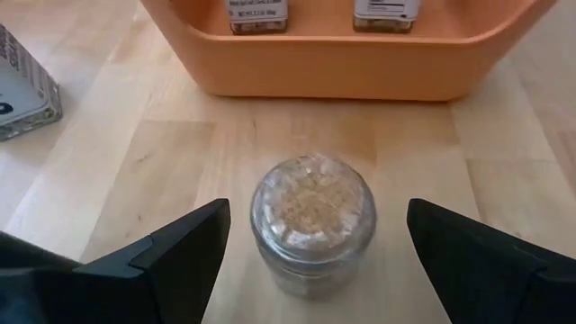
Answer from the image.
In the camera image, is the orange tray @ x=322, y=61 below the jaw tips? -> No.
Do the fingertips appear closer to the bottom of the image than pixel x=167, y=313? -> No.
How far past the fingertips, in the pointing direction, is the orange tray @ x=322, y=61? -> 58 mm forward.
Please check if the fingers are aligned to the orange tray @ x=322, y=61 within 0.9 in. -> No
